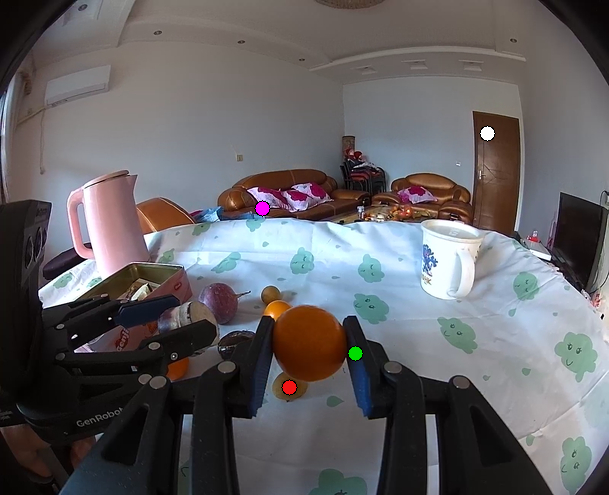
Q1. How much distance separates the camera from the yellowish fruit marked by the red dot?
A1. 0.17m

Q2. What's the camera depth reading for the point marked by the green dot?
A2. 0.09m

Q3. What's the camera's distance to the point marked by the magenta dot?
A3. 2.39m

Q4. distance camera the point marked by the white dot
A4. 2.57m

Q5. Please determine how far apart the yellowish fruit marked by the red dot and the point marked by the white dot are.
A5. 4.45m

